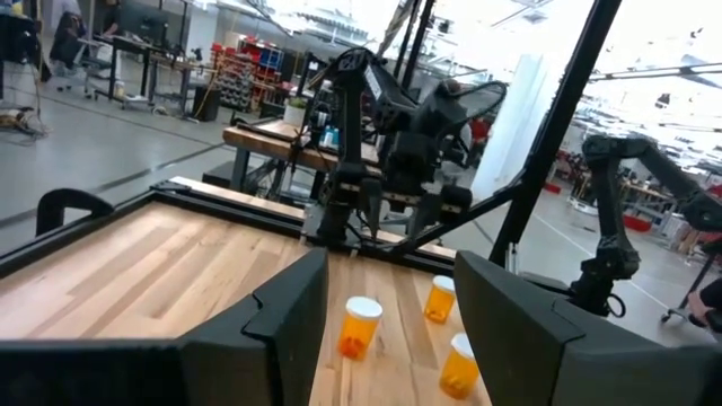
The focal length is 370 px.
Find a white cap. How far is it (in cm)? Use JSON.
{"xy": [364, 308], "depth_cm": 46.0}
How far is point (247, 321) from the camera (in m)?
0.064
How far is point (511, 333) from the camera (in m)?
0.074
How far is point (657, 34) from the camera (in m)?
4.132
